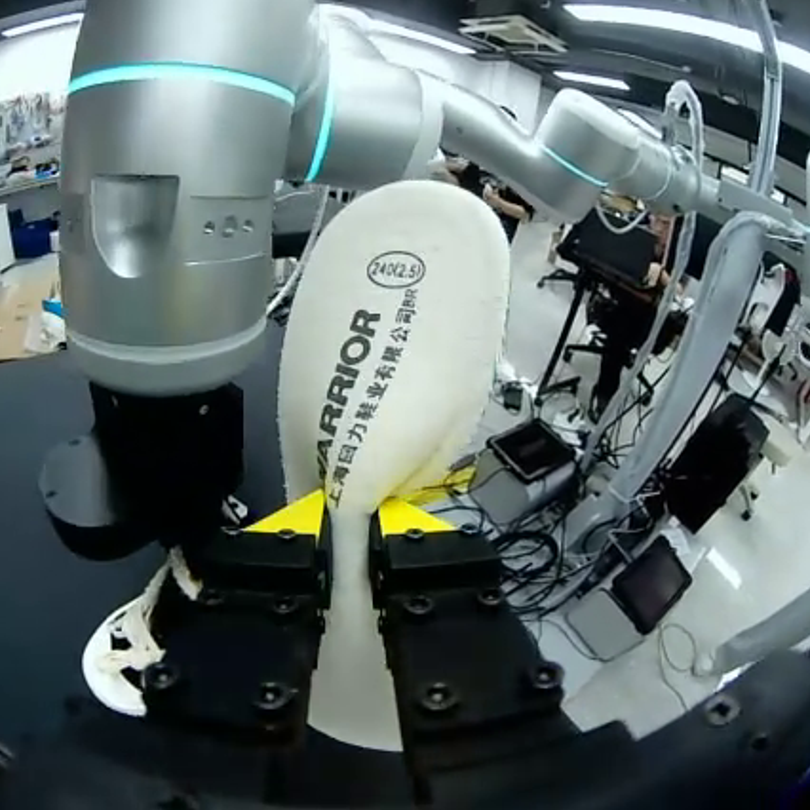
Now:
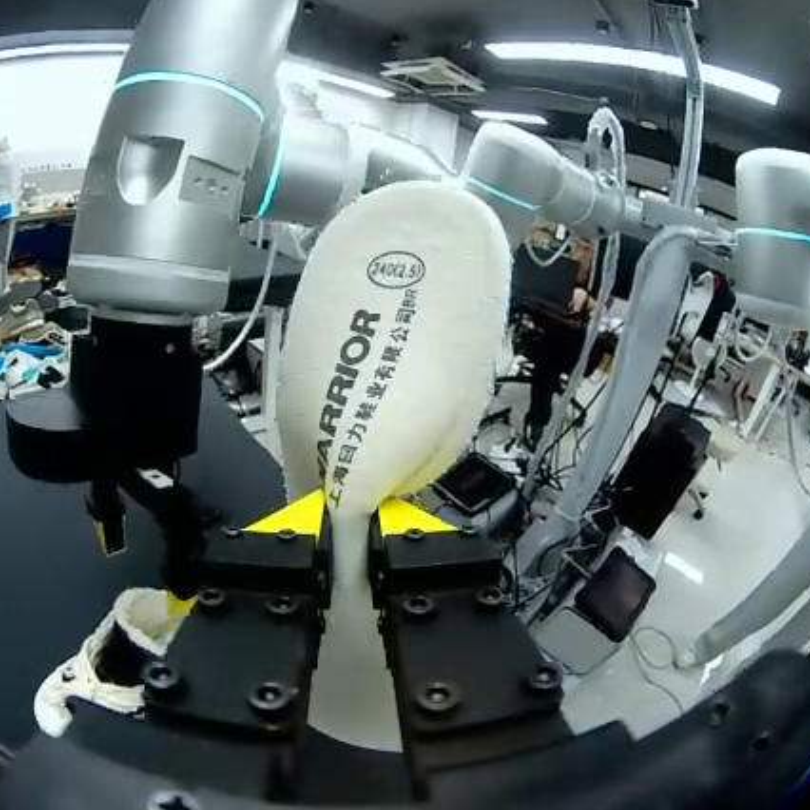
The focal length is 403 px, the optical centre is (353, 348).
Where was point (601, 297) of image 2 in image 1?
[675, 275]
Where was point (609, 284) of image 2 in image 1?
[683, 262]
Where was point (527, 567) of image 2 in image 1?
[574, 542]
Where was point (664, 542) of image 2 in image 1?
[709, 538]
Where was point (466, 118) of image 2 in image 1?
[549, 78]
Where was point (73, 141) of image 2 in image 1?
hidden
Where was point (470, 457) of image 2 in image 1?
[530, 426]
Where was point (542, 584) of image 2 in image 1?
[585, 562]
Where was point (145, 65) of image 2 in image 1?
moved
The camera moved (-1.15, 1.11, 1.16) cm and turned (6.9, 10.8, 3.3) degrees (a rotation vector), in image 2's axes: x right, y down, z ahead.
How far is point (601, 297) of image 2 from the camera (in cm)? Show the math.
Same point in image 1: (675, 275)
Lens distortion: too large to triangulate
Estimated depth ≈ 89.0 cm
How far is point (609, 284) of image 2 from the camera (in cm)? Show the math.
Same point in image 1: (683, 262)
Lens distortion: too large to triangulate
Estimated depth ≈ 86.6 cm
